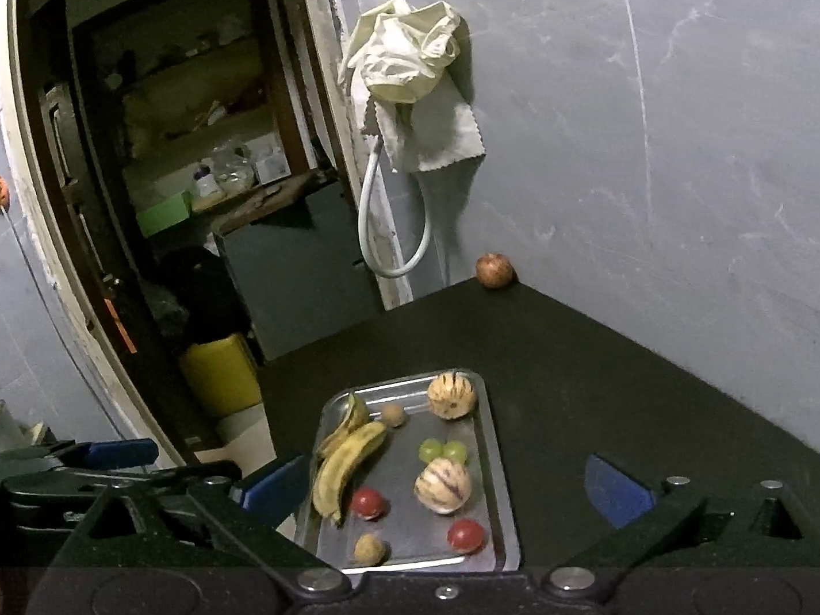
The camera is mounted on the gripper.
> Am I right that the loose apple is wider than 0.032 m?
yes
> Am I right that the striped melon is wider than 0.07 m?
no
> Between the black table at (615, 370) and the striped melon at (443, 488), how far is it?
0.279 m
> What distance is the bananas from the camera at?
0.418 m
> i need the depth for the metal tray
0.367 m
